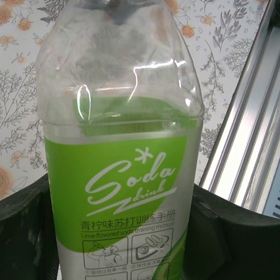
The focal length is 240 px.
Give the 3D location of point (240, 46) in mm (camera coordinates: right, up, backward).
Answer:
(155, 144, -389)

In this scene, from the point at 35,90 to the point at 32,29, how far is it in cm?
10.0

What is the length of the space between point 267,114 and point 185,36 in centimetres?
16.9

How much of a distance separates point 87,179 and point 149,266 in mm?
38

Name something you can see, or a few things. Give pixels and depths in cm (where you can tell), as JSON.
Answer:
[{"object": "clear bottle", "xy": [117, 108]}, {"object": "lime-green label", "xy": [117, 177], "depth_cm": 7.1}]

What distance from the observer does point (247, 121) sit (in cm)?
36.8

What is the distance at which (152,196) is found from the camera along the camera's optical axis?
7.5 centimetres

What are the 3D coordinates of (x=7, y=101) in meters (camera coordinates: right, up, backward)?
(-0.189, 0.055, -0.327)

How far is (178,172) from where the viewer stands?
7.8 centimetres

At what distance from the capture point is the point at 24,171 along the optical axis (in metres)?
0.313

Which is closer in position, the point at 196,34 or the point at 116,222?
the point at 116,222

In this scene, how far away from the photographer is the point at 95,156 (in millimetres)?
68

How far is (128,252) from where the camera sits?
0.256 feet

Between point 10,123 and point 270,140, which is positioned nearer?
point 10,123

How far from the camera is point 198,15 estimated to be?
391 mm

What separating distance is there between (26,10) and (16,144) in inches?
8.26

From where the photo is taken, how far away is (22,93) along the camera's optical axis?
332mm
